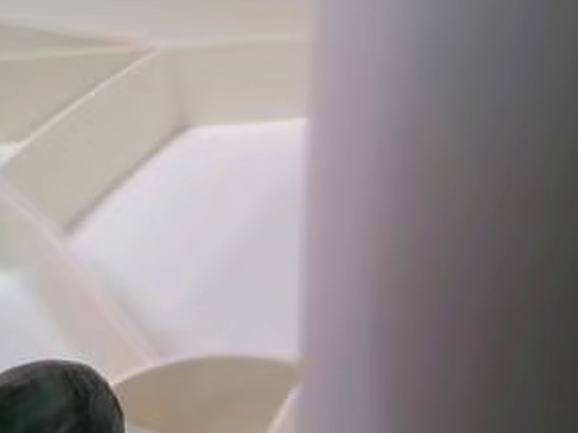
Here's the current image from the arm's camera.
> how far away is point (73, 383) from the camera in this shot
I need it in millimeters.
Approx. 89 millimeters.
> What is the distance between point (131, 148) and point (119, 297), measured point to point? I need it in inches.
Approx. 3.5 inches.
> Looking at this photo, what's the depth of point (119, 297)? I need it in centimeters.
Approx. 21.6 centimeters.
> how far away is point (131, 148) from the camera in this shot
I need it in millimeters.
Approx. 292 millimeters.
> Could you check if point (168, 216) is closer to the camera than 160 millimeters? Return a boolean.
False
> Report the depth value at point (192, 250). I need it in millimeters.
Approx. 241 millimeters.
